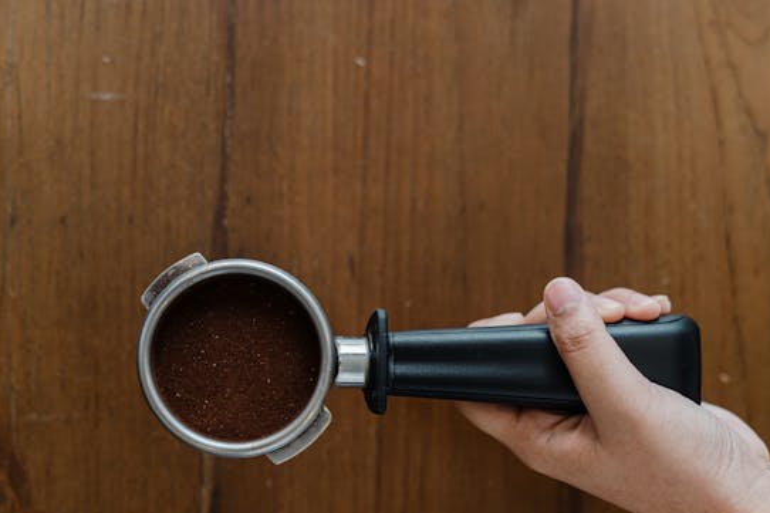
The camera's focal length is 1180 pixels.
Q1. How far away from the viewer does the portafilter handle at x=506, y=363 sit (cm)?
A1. 41.7

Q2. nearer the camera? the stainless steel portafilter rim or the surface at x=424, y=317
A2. stainless steel portafilter rim

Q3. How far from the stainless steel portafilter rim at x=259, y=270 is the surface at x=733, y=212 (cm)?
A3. 22.5

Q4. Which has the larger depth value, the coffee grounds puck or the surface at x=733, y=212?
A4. surface at x=733, y=212

